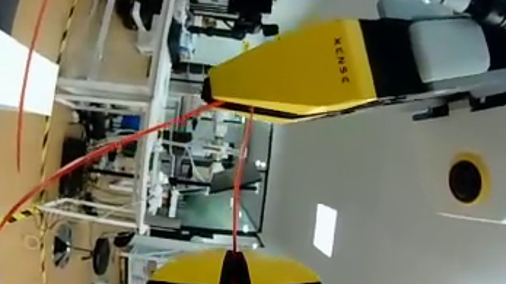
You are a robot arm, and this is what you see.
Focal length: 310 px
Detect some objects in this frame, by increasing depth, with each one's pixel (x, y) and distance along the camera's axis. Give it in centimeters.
1. black office chair: [63, 246], 199.2 cm
2. black monitor: [223, 181], 215.6 cm

